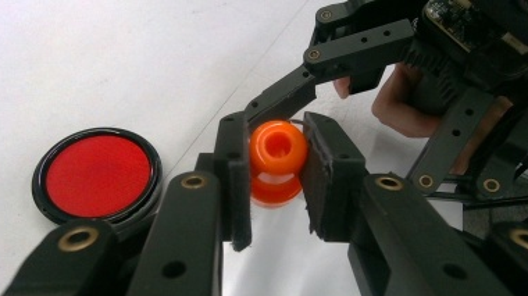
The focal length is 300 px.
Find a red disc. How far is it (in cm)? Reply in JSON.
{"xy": [97, 177], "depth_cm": 17.3}
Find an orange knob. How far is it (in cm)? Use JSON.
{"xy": [277, 139], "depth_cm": 10.6}
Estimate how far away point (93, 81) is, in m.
0.227
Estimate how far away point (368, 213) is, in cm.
7.3
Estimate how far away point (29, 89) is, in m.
0.211
